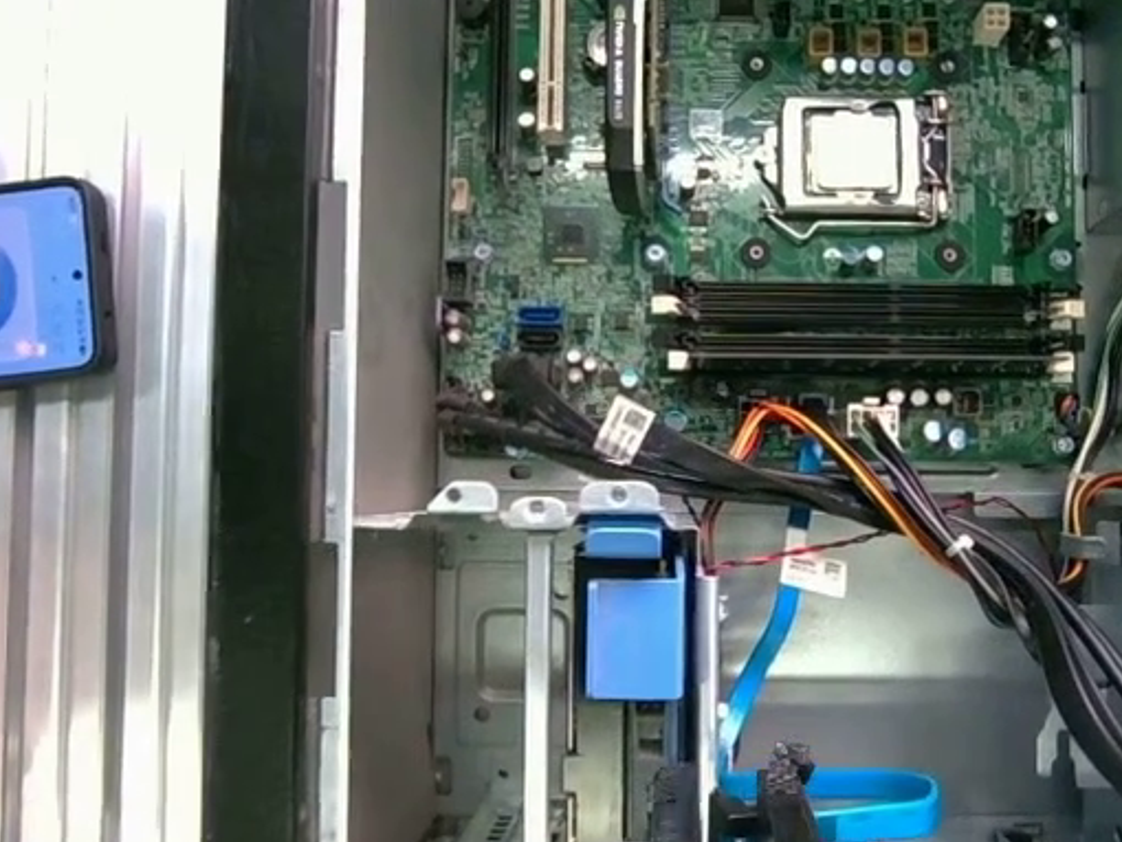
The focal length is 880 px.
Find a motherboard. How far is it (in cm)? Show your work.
Location: (762, 154)
Edges: (445, 194), (1074, 194)
Size in pixels = 1074 − 445 = 629 px
Actual size ≈ 24.3 cm
Distance = focal length × actual size ÷ size in pixels = 880 × 24.3 ÷ 629 = 34.0 cm
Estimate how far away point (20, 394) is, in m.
0.349
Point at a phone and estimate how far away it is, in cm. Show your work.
Location: (45, 317)
Edges: (33, 182), (46, 379)
Size in pixels = √((46 − 33)² + (379 − 182)²) = 197 px
Actual size ≈ 7.8 cm
Distance = focal length × actual size ÷ size in pixels = 880 × 7.8 ÷ 197 = 34.8 cm
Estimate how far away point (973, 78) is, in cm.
33.8
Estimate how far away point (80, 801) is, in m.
0.344
